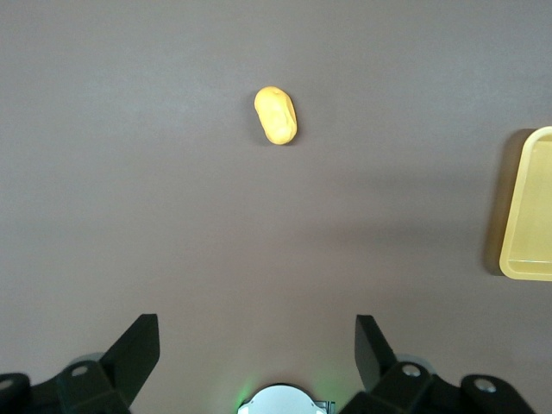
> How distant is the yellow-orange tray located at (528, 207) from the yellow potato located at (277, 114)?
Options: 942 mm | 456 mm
456 mm
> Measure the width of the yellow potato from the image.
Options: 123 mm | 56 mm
56 mm
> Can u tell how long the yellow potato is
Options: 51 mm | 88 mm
88 mm
